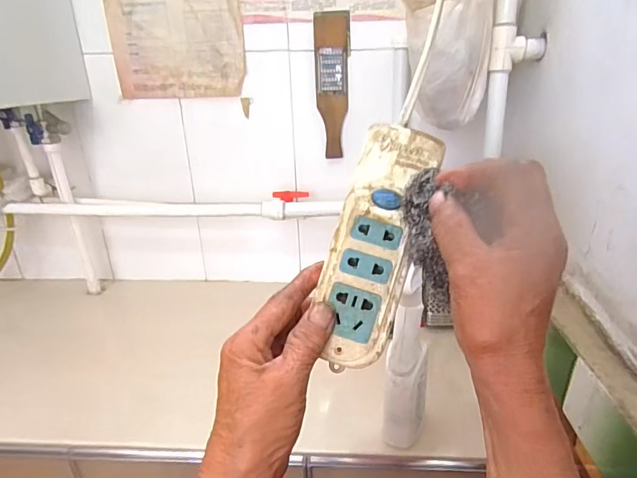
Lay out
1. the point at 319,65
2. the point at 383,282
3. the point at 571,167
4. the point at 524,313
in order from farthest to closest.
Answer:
the point at 319,65
the point at 571,167
the point at 383,282
the point at 524,313

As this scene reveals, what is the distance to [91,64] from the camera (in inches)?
39.86

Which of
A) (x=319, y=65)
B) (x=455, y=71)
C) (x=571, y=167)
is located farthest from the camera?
(x=319, y=65)

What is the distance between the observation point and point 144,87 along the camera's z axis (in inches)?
40.30

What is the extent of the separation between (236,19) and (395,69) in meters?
0.341

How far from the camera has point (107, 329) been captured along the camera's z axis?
1.266 meters

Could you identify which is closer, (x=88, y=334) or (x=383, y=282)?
(x=383, y=282)

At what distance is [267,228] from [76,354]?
62.4 centimetres

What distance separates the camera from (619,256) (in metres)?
0.492

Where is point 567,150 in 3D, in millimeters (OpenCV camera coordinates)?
(361, -127, 638)

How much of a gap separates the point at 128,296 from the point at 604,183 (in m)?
1.201

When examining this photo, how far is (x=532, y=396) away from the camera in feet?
0.726

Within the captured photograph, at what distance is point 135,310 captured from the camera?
1298 mm

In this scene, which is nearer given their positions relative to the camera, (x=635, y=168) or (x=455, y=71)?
(x=635, y=168)

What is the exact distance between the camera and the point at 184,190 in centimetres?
110.5

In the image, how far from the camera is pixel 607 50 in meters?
0.531

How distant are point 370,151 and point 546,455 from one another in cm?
21.0

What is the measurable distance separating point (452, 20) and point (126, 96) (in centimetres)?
71.9

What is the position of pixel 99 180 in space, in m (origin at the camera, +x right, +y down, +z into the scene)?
(-0.525, -0.137, 1.110)

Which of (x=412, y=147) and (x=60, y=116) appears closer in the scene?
(x=412, y=147)

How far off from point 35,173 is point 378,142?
3.252 ft

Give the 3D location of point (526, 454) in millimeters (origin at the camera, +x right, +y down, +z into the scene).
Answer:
(110, 114, 220)

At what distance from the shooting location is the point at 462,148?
99.5 centimetres
